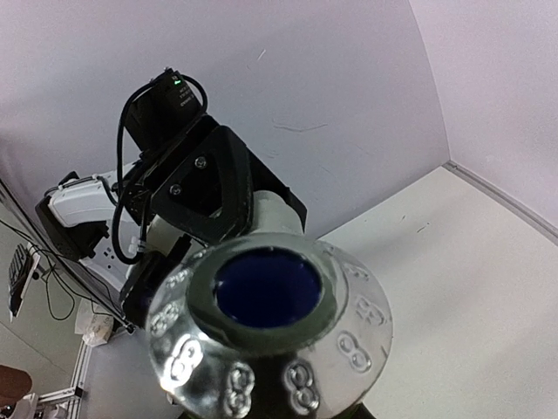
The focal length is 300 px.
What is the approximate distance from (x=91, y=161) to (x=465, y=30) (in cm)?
82.5

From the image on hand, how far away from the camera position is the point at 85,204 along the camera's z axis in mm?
354

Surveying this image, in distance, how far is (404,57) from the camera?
59.6 cm

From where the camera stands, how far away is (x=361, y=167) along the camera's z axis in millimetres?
709

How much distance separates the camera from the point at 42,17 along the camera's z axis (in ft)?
1.306

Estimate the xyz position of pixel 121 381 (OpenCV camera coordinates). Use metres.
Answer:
(-0.400, 0.455, 0.640)

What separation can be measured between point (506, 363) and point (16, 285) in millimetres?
1007

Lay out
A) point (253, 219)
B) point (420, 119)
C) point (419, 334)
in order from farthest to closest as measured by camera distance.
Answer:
point (420, 119) > point (419, 334) > point (253, 219)

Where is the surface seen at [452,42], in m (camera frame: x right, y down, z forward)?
(0.381, -0.356, 0.491)

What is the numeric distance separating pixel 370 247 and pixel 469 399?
0.394 meters

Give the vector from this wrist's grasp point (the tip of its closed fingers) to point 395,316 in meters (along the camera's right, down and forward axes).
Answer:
(0.221, 0.142, 0.399)

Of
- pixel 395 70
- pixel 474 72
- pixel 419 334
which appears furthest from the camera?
pixel 395 70

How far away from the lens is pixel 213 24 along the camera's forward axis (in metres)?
0.500

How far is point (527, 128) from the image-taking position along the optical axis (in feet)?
1.354

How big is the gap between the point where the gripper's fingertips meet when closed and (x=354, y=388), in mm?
37

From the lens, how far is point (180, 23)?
1.590 ft

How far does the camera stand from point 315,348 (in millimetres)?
65

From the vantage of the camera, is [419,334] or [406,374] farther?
[419,334]

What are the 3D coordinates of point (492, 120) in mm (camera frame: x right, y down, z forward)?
(470, -192, 505)

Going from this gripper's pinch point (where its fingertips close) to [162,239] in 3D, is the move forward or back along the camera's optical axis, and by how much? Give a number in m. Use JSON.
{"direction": "forward", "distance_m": 0.101}

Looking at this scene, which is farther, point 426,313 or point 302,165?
point 302,165

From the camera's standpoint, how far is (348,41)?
0.562 m

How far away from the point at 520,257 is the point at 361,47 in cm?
54.2

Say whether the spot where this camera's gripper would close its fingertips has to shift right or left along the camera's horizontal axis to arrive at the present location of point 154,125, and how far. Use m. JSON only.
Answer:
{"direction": "left", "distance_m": 0.101}

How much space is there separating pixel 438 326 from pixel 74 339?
1171mm

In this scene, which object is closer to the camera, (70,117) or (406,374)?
(406,374)

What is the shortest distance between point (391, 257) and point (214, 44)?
1.856ft
